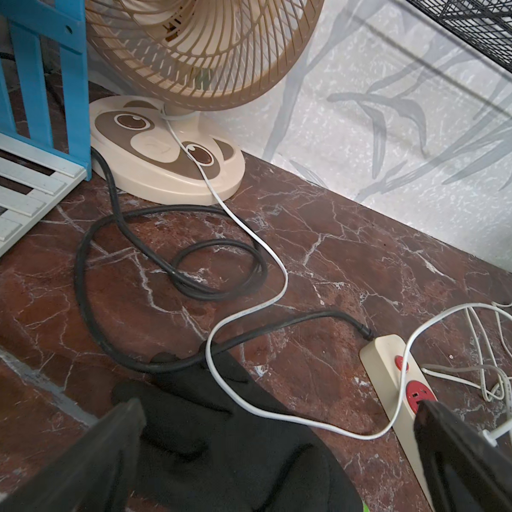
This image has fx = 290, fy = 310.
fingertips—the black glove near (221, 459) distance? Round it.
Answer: 13 centimeters away.
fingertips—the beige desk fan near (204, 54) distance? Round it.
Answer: 30 centimeters away.
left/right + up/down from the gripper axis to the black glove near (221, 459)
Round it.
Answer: You'd move 4 centimeters to the left and 12 centimeters down.
